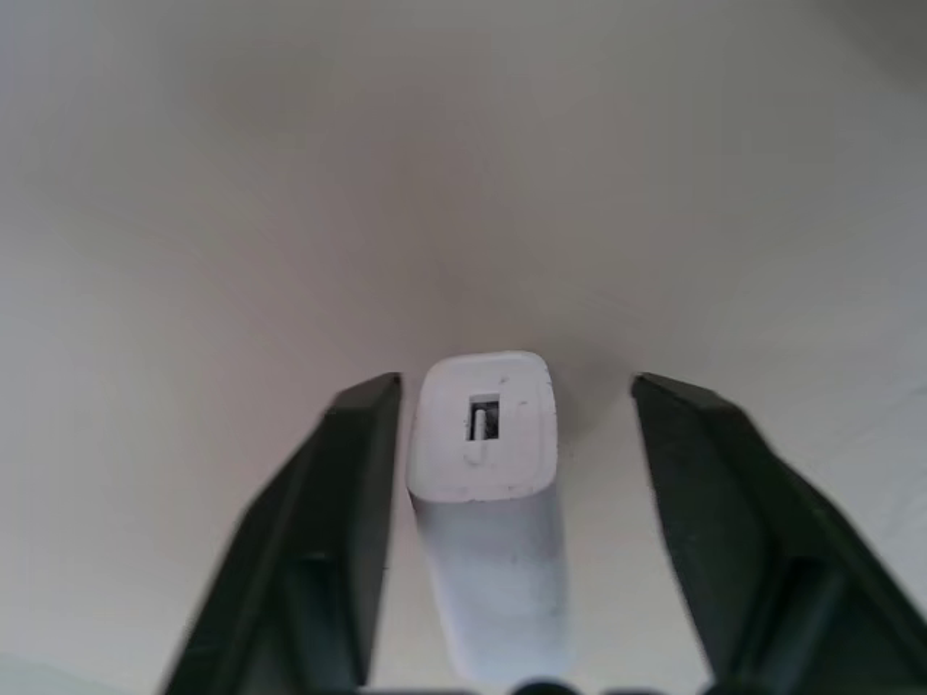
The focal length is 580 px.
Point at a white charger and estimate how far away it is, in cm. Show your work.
Position in the image: (481, 474)
Opposite edges: (417, 523), (559, 514)
Apparent size = √((559 − 417)² + (523 − 514)²) = 142 px
Actual size ≈ 2.1 cm
Depth = focal length × actual size ÷ apparent size = 580 × 2.1 ÷ 142 = 8.6 cm
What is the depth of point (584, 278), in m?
0.100
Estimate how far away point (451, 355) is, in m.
0.110
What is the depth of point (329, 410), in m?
0.091
